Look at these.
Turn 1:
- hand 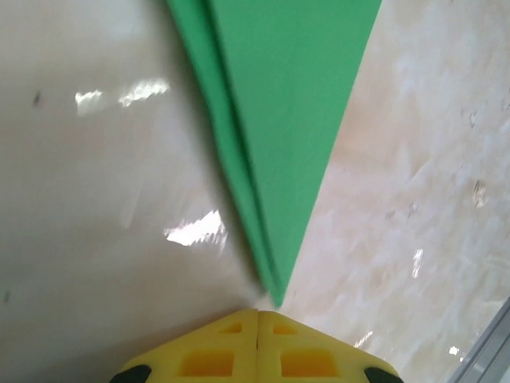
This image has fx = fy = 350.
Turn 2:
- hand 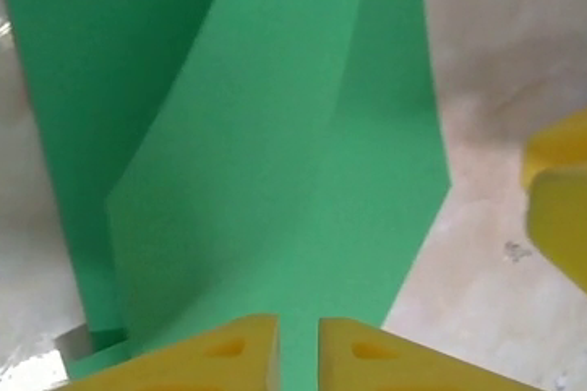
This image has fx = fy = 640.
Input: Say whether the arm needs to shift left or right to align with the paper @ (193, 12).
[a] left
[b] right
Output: a
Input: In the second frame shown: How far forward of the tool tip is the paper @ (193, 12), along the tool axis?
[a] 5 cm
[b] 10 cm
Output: a
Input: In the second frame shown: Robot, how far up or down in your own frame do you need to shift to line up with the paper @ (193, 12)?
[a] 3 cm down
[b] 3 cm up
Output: b
